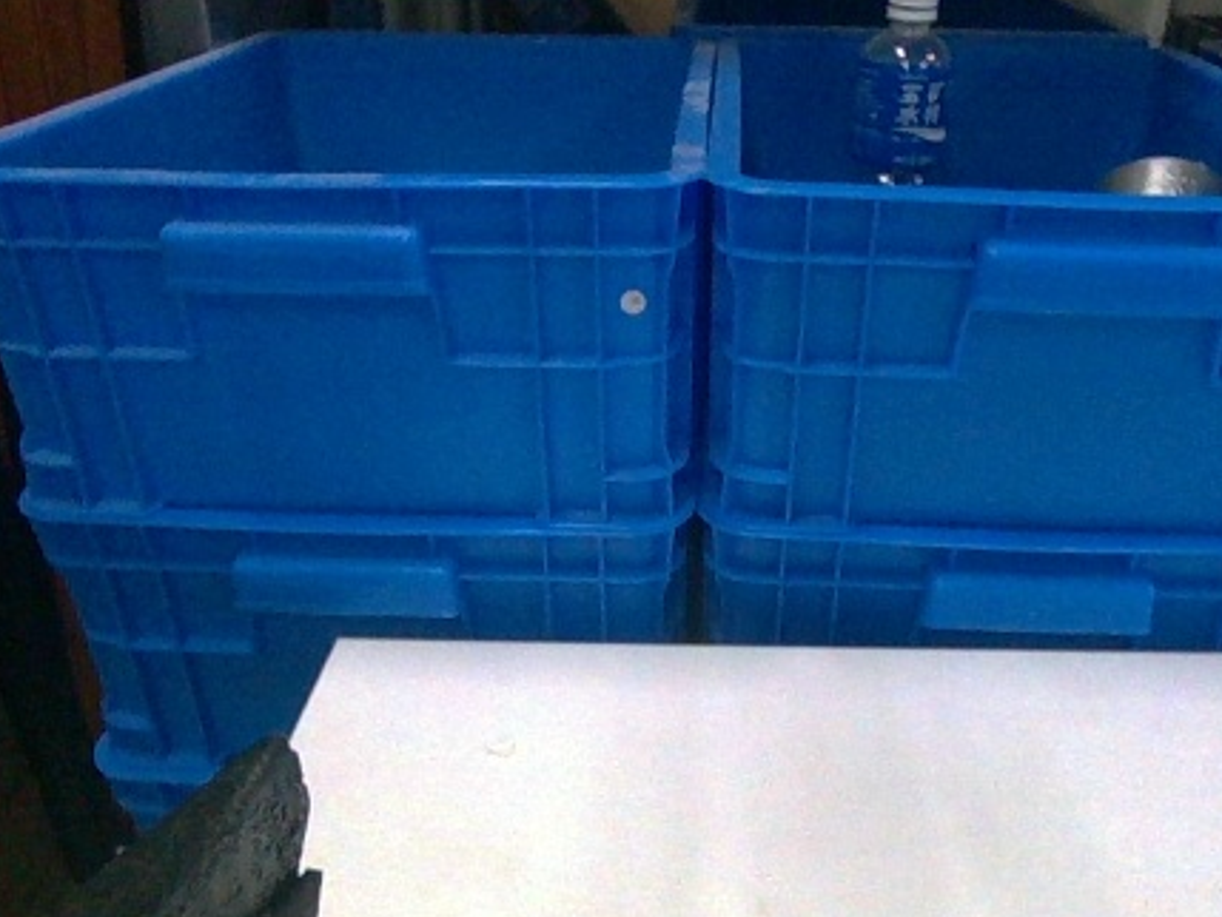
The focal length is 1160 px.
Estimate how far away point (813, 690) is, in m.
0.509
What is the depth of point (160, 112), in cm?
62.0
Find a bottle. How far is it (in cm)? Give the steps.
Position in the image: (898, 81)
Edge pixels: (859, 75), (947, 82)
Size in the image = sqrt((947 - 859)^2 + (82 - 75)^2) = 88 px
Real size ≈ 5.6 cm
Distance from the camera = focal length * real size / size in the image = 1160 * 5.6 / 88 = 73.8 cm
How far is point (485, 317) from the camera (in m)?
0.467
